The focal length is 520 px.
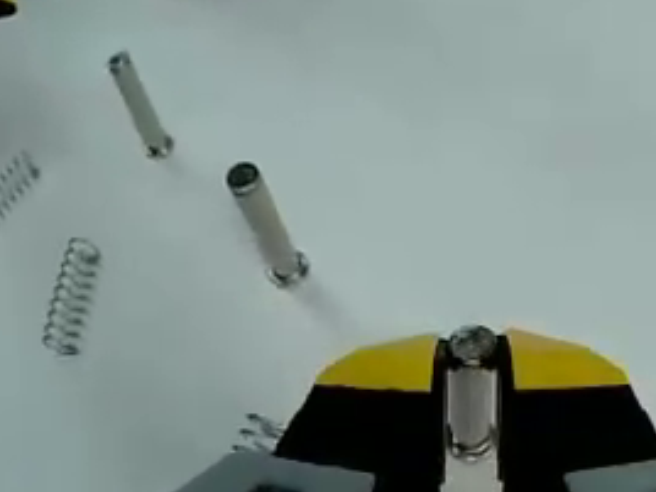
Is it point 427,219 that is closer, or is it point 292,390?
point 292,390

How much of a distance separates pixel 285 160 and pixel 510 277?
11.7 cm

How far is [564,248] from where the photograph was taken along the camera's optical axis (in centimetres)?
18.7

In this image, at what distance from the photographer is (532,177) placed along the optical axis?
209 mm

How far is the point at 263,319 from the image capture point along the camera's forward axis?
198 mm

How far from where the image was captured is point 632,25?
0.257 metres

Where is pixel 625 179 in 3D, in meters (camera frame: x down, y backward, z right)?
(-0.024, -0.197, 0.128)

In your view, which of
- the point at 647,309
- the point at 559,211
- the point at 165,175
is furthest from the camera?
the point at 165,175

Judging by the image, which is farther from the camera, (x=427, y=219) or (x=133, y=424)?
(x=427, y=219)

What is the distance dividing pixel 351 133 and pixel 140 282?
4.79 inches

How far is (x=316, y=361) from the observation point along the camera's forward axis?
0.184m

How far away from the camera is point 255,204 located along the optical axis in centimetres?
16.6

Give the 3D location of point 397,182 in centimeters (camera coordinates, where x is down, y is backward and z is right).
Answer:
(-2.8, -22.3, 3.0)

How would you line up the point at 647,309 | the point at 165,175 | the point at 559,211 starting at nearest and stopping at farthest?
1. the point at 647,309
2. the point at 559,211
3. the point at 165,175

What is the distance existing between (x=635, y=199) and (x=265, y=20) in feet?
0.837

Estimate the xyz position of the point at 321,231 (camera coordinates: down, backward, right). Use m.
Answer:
(-0.006, -0.215, -0.003)

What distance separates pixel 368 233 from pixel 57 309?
0.485ft

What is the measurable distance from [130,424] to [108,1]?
36.5 cm

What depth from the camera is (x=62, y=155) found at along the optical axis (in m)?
0.278

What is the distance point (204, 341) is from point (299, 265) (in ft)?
0.160

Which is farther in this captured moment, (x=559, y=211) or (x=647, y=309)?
(x=559, y=211)

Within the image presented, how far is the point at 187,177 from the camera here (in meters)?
0.248

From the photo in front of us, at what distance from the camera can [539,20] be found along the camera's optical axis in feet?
0.897
